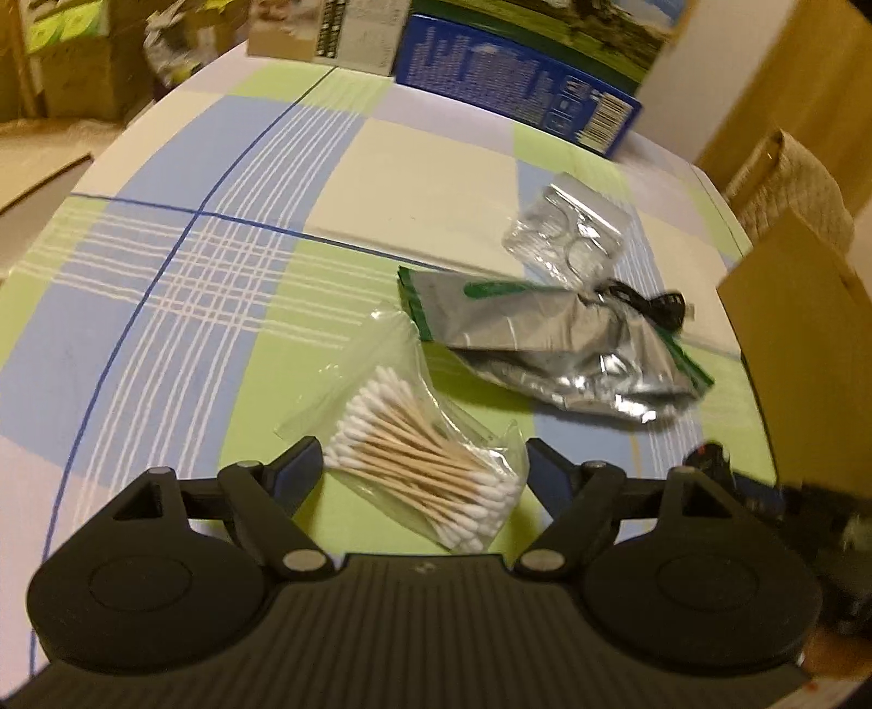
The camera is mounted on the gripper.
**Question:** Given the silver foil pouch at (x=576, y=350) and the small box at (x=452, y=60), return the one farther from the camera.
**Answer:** Probably the small box.

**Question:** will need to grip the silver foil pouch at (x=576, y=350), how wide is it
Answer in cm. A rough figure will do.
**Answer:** Around 6 cm across.

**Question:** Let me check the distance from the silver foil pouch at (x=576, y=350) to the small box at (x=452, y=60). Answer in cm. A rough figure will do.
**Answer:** 35 cm

